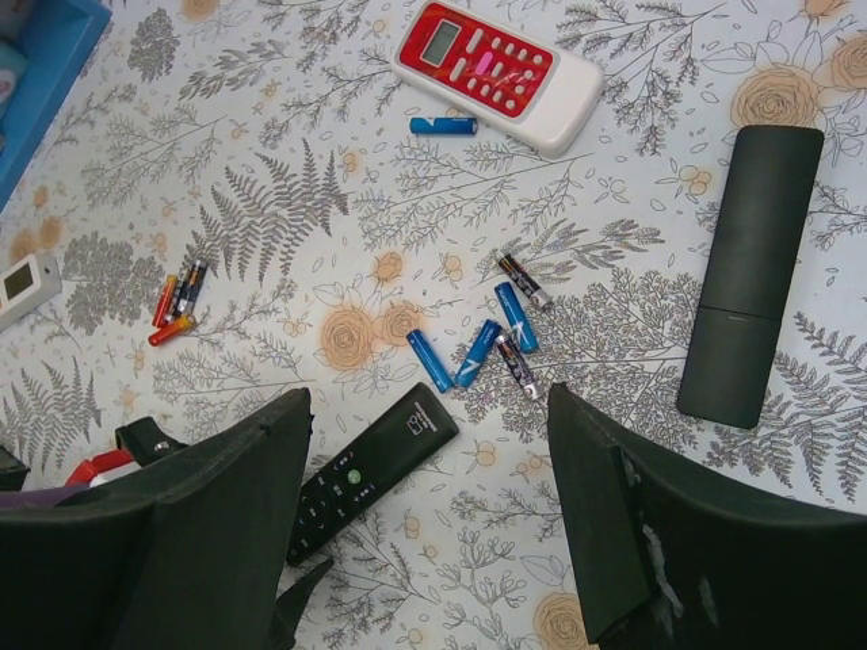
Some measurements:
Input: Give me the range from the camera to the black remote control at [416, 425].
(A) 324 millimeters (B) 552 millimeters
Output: A
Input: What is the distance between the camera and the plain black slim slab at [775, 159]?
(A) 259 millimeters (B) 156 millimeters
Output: A
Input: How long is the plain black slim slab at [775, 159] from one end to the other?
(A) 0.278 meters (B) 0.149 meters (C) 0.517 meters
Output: B
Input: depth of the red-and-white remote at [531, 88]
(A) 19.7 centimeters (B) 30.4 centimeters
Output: B
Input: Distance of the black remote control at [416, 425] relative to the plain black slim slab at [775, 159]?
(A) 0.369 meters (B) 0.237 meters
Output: B
